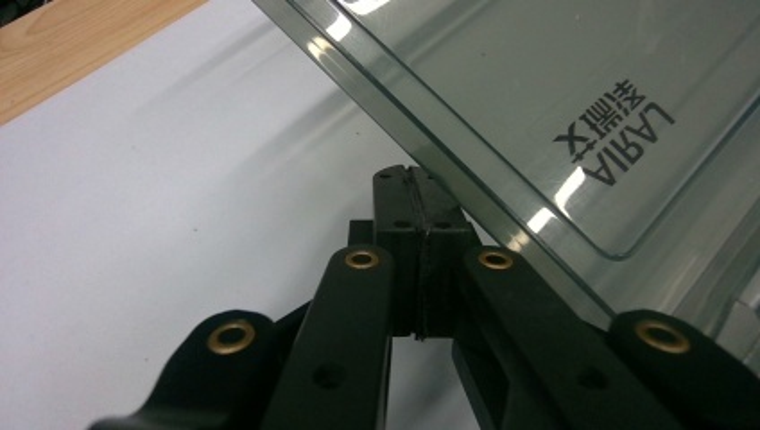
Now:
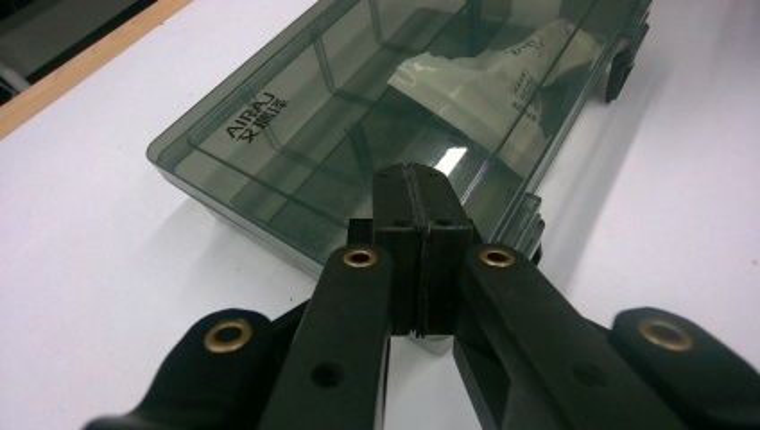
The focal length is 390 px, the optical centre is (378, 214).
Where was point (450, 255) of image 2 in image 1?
on the gripper
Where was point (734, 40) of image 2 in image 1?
out of view
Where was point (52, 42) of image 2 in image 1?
out of view
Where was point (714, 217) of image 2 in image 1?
out of view
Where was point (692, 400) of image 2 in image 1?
on the gripper
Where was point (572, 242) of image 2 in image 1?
out of view
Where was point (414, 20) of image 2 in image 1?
out of view
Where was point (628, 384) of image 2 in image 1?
on the gripper
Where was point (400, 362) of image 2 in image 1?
out of view
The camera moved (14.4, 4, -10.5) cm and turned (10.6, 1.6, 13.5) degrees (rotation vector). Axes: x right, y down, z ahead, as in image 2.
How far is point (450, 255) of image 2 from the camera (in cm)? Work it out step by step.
Match in image 1: it moves with the camera, so can't triangulate
Depth ≈ 8.5 cm
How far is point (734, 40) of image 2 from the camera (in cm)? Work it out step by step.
Match in image 1: out of view, so can't triangulate
Depth ≈ 19.3 cm
